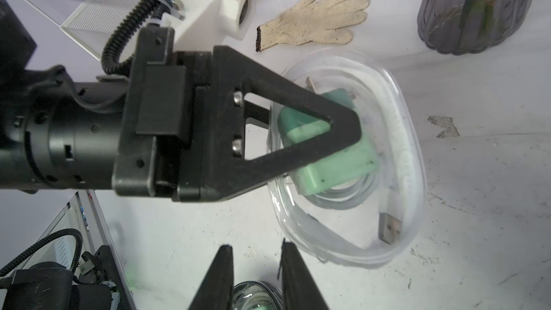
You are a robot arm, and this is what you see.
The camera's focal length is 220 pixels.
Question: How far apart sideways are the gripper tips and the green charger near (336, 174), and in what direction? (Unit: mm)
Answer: Best guess: 41 mm right.

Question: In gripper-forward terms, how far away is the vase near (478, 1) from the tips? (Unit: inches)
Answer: Approx. 8.5 in.

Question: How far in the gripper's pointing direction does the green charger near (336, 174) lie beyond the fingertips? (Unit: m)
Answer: Roughly 0.031 m ahead of the tips.

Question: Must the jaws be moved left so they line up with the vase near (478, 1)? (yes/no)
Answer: no

